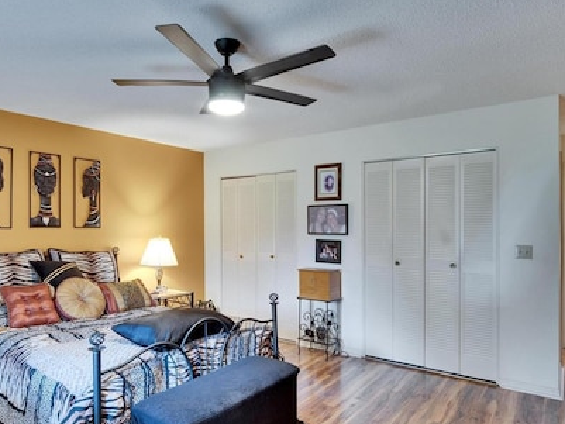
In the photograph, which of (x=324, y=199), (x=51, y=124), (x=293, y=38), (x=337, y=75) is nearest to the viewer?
(x=293, y=38)

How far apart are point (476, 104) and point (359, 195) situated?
1.33m

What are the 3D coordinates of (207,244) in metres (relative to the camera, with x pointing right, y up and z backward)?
(-1.04, -0.46, -5.60)

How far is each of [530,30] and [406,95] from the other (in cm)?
111

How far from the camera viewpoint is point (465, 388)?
3585 millimetres

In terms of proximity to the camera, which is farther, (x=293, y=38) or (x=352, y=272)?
(x=352, y=272)

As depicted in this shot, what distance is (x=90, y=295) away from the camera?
10.5 ft

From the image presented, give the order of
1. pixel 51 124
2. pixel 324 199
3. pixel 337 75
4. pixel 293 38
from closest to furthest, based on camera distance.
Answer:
pixel 293 38, pixel 337 75, pixel 51 124, pixel 324 199

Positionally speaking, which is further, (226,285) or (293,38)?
(226,285)

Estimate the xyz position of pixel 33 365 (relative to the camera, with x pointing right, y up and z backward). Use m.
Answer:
(-1.39, -0.85, -2.16)

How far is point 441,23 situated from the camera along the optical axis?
7.43 ft

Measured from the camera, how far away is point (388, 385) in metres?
3.61

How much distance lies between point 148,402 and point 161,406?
0.29 feet

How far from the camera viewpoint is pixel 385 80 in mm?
3079

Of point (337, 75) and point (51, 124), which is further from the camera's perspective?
point (51, 124)

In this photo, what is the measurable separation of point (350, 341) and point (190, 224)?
249 cm

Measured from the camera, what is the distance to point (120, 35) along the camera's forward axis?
226 cm

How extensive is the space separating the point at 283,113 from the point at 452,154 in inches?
62.4

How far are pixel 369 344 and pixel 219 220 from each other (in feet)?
8.16

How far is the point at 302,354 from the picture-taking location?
14.7 ft

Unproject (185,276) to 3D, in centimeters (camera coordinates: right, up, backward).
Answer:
(-127, -85, -527)

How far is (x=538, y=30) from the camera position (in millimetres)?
2361

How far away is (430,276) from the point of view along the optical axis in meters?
4.01
